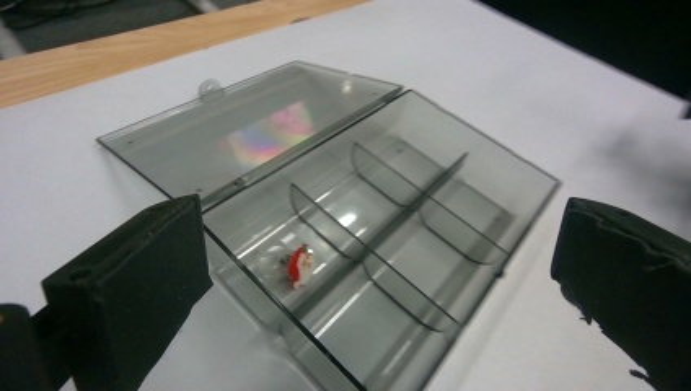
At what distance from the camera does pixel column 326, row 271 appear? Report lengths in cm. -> 20.0 cm
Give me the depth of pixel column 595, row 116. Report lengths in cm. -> 37.5 cm
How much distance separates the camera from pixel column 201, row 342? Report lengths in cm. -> 17.3 cm
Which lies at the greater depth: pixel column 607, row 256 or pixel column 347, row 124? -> pixel column 347, row 124
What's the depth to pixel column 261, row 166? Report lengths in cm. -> 19.3 cm
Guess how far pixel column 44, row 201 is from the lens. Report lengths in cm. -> 20.7 cm
